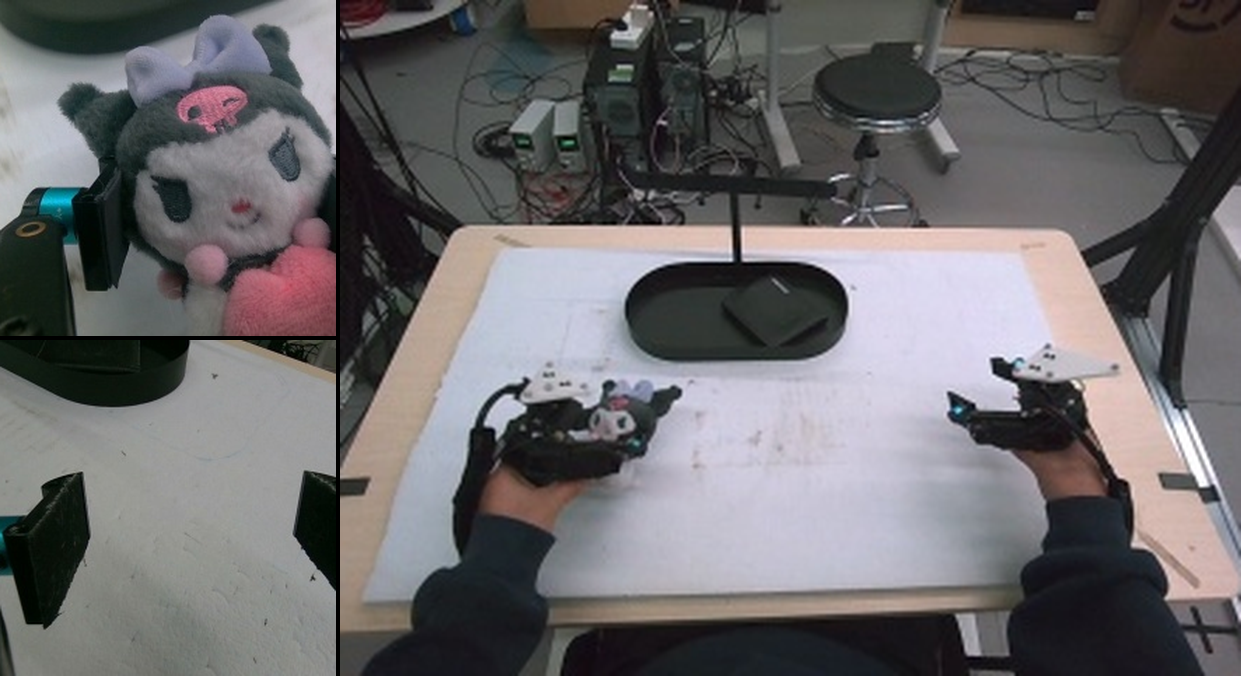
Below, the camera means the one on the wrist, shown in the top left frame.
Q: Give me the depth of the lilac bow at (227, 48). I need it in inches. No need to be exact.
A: The camera is 4 inches from the lilac bow at (227, 48).
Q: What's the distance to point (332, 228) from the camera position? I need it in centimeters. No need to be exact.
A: That's 8 centimeters.
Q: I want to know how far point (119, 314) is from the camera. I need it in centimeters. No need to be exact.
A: 14 centimeters from the camera.
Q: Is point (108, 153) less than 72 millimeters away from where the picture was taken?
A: no
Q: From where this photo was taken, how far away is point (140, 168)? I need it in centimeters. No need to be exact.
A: Roughly 9 centimeters.
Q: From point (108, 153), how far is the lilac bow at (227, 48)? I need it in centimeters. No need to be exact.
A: Just about 5 centimeters.
